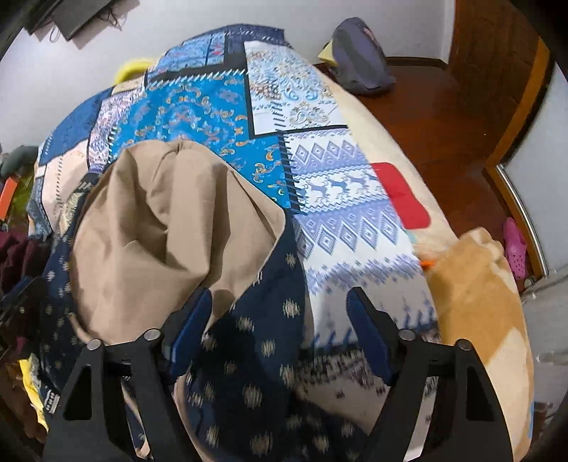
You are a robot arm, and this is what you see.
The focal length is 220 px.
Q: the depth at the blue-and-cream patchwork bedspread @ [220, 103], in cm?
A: about 25.4 centimeters
